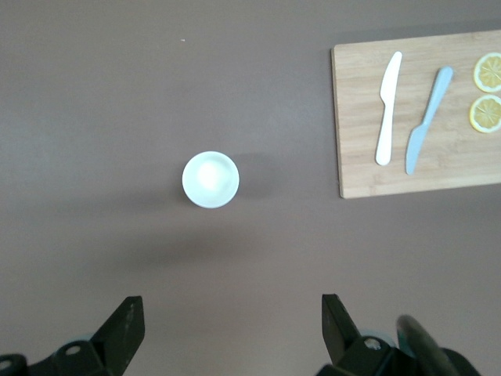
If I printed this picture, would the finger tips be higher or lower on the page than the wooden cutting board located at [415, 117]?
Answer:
Lower
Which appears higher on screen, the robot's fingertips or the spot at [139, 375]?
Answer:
The robot's fingertips
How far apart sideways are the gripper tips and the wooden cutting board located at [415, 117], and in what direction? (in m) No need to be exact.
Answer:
Right by 0.27 m
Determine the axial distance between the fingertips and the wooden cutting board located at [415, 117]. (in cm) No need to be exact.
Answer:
33 cm
